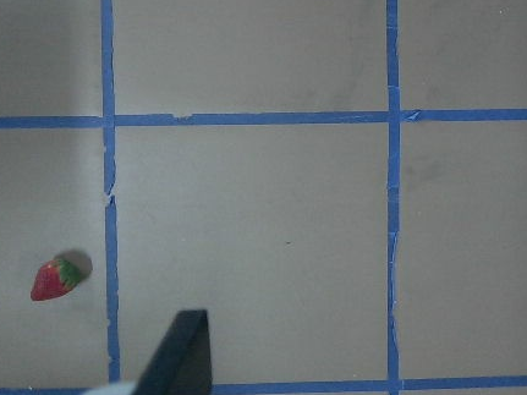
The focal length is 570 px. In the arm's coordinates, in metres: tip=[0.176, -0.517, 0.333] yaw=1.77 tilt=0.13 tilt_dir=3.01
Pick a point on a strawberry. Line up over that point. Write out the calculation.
Strawberry: pixel (58, 275)
Going straight down, the gripper lands at: (337, 191)
Gap right in the picture ≈ -0.233 m
Gap up in the picture ≈ -0.062 m
Picture right, in the arm's axes = (cos(yaw), sin(yaw)) = (cos(1.77), sin(1.77)) = (-0.198, 0.980)
Picture up, in the arm's axes = (-sin(yaw), cos(yaw)) = (-0.980, -0.198)
Move = gap right · picture right + gap up · picture up = -0.233 · (-0.198, 0.980) + (-0.062) · (-0.980, -0.198) = (0.107, -0.216) m
Goal = tip + move = (0.176, -0.517) + (0.107, -0.216) = (0.283, -0.733) m
Length of the move = √(0.107² + (-0.216)²) = 0.241 m
Lined up before moving (within 0.02 m)? 0.241 ≥ 0.02, so no
